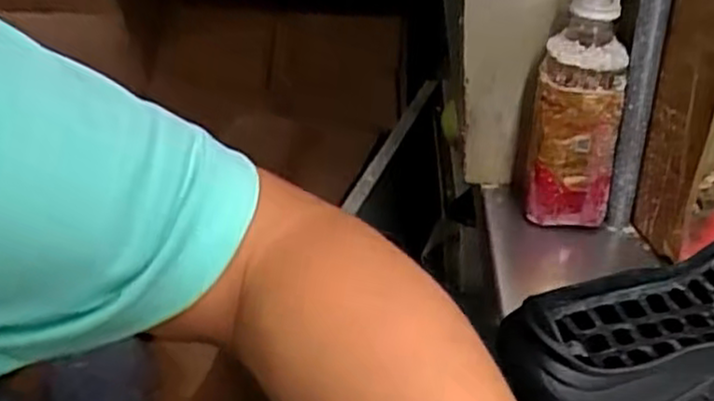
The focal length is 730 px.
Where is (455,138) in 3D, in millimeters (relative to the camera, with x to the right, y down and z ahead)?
(121, -72, 872)

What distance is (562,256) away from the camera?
0.549 m

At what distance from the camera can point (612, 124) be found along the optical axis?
19.46 inches

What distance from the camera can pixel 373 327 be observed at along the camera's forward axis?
27.0cm

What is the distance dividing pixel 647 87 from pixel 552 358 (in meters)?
0.221

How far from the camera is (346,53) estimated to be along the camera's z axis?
5.207ft

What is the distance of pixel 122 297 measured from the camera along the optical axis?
0.277 m

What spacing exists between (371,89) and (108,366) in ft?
2.665

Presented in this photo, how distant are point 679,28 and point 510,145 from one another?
0.161m

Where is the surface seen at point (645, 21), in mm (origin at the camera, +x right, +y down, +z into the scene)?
(189, -117, 465)

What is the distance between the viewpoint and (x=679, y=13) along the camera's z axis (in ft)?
1.489

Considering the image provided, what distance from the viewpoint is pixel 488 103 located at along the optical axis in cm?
55.3

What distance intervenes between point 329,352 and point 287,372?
21mm

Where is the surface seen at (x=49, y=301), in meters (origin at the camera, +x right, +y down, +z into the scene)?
(-0.094, 0.034, 0.261)

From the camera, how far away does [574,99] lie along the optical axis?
0.487 meters

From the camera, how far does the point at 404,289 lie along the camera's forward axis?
280 mm
